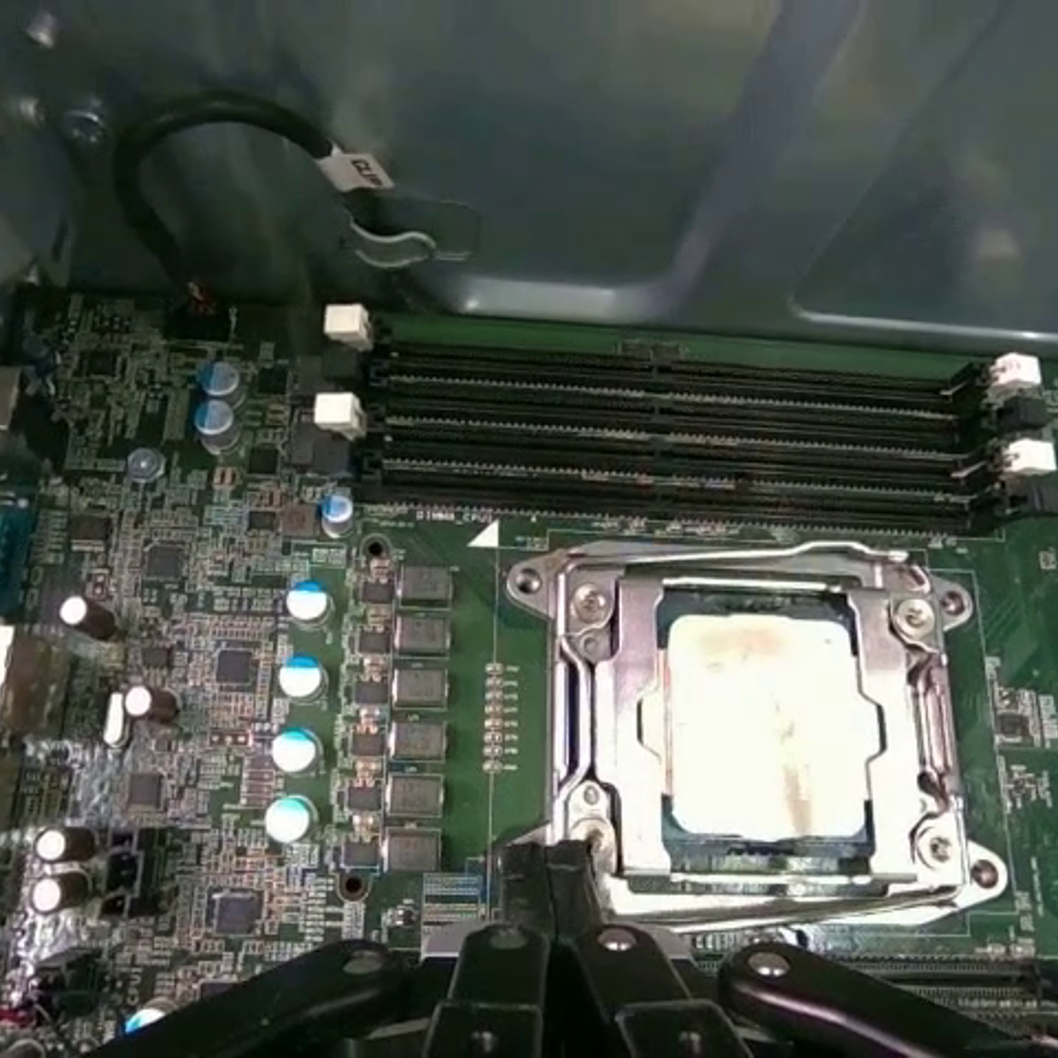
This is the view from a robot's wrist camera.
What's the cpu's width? 4.5 cm
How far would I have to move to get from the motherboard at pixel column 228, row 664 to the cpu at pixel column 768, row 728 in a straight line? 10.9 cm
